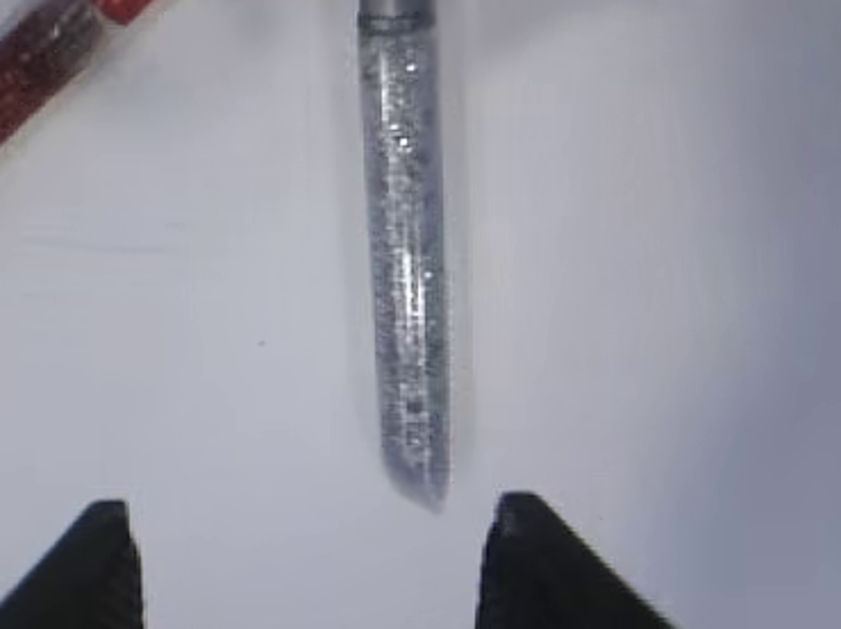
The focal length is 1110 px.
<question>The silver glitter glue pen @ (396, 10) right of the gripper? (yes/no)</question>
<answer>Yes</answer>
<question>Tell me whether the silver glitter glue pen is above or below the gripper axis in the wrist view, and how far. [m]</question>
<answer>The gripper-frame vertical offset from the gripper line to the silver glitter glue pen comes out to 0.037 metres up.</answer>
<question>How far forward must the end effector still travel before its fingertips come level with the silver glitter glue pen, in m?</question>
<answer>The axial distance from the jaws to the silver glitter glue pen is 0.102 metres.</answer>
